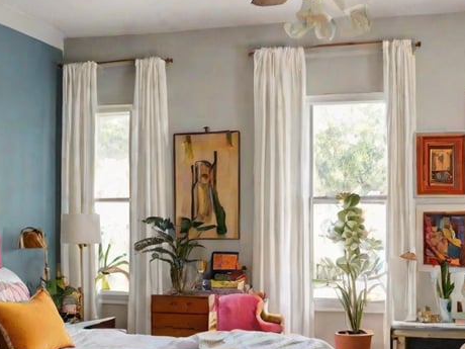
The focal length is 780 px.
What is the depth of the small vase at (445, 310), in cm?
585.9
